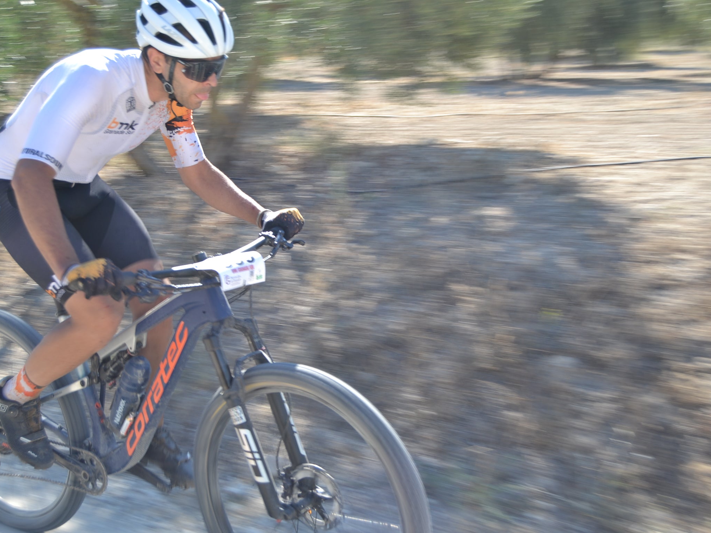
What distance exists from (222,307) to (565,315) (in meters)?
2.09

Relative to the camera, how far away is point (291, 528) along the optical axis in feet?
8.34

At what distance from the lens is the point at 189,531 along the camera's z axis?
285 centimetres

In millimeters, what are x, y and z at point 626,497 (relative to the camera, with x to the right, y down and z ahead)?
(1139, 974, 2809)

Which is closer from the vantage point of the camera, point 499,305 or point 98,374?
point 98,374

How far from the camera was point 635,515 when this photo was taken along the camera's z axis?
8.97 feet

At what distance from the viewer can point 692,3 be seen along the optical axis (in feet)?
28.7

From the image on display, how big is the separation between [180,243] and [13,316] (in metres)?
2.42

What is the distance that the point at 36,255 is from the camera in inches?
104

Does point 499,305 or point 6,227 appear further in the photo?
point 499,305

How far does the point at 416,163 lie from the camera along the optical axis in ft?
20.9

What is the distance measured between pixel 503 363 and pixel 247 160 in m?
4.17

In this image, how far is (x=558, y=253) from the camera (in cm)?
427

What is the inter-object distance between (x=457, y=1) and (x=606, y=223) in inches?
111

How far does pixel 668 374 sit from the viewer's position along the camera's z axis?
10.6 feet

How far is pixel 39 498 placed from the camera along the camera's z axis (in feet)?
9.93

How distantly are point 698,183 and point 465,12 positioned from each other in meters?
2.65

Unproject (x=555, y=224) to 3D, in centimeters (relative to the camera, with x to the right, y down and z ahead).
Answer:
(141, -30, 471)

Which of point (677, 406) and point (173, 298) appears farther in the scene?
point (677, 406)

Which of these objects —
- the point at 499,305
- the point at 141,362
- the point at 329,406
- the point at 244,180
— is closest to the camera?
the point at 329,406

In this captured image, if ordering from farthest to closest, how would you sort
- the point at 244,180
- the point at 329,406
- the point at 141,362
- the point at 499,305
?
1. the point at 244,180
2. the point at 499,305
3. the point at 141,362
4. the point at 329,406

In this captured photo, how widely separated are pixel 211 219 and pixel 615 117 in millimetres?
5651

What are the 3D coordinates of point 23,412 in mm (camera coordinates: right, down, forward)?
(-1376, 607, 2802)
